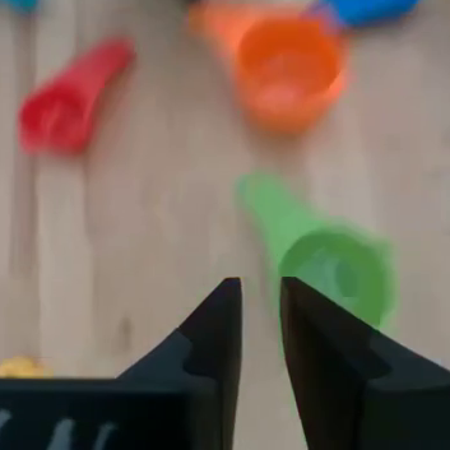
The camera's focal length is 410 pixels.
1. Are the parallel jaws to the right of the orange cup at [277, 46]? Return a boolean.
False
2. As the camera sees it, how much left or right, up or down, and forward or back does the orange cup at [277, 46] need to travel to get to the green cup at [325, 253]? Give it in metres. Use signs: + is right and up and forward.
(0.028, -0.164, -0.041)
